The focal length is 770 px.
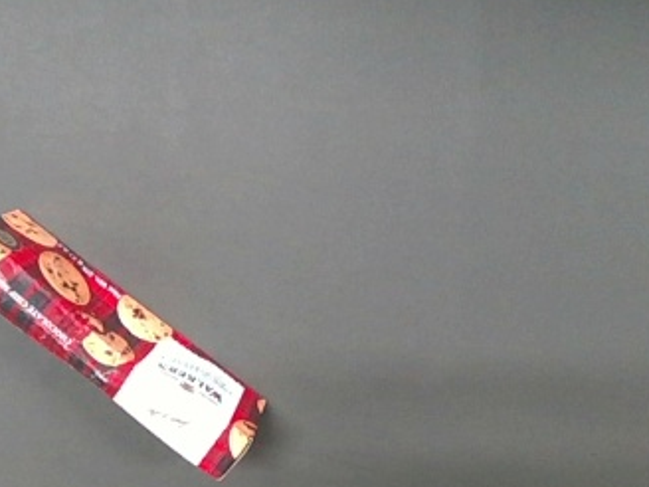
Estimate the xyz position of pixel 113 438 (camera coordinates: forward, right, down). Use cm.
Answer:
(56.0, -16.0, 14.8)

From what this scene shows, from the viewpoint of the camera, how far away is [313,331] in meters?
0.570

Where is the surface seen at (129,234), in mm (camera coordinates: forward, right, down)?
(548, -141, -7)

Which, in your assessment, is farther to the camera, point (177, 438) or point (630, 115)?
point (630, 115)

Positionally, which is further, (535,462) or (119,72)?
(535,462)

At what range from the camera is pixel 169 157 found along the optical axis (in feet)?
1.792

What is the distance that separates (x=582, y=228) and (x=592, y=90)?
3.79 inches

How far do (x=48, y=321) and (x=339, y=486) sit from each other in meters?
0.257

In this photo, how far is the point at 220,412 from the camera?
1.678ft

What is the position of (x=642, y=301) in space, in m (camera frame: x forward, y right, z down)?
(0.595, 0.233, 0.045)

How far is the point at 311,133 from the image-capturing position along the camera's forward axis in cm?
55.5

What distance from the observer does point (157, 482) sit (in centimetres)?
56.7

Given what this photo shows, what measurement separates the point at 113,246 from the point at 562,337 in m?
0.340

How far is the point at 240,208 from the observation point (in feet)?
1.821

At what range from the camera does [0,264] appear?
48.4 centimetres

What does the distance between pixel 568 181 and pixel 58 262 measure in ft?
1.199

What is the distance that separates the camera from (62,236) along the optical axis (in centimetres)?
54.2

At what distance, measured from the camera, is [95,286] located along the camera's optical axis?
1.725ft

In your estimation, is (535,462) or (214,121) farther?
(535,462)

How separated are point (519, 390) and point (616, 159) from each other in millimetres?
180

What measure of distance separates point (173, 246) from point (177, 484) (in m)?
0.184
